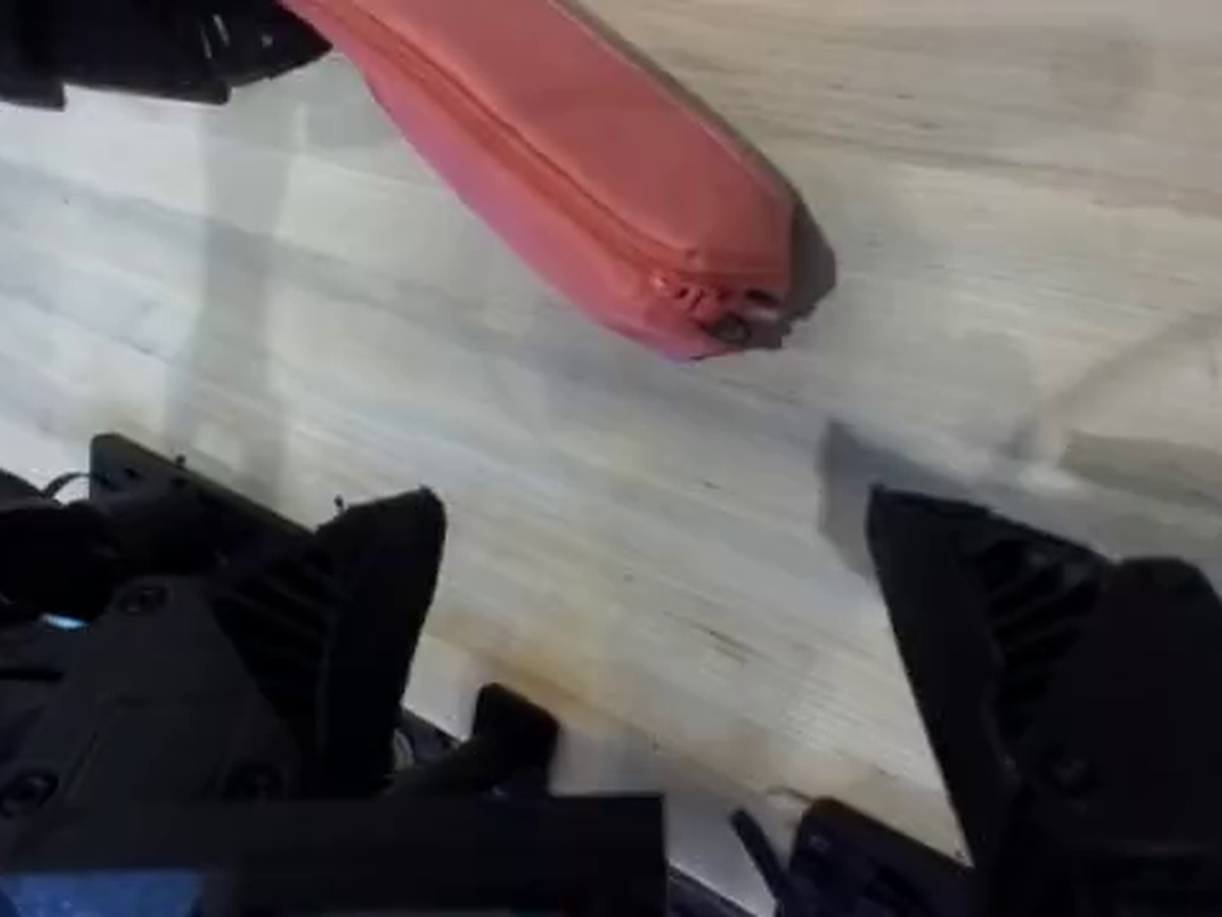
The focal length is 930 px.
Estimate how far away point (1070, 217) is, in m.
0.304
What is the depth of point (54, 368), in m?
0.625
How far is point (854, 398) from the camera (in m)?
0.349
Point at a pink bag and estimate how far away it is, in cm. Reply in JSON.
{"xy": [625, 194], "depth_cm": 29.7}
